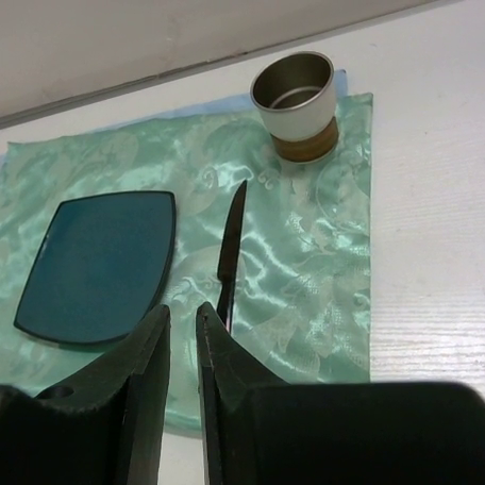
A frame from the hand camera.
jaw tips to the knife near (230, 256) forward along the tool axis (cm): 18.5
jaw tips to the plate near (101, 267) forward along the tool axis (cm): 20.3
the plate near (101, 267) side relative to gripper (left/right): left
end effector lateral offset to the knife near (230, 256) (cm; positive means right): +3.8
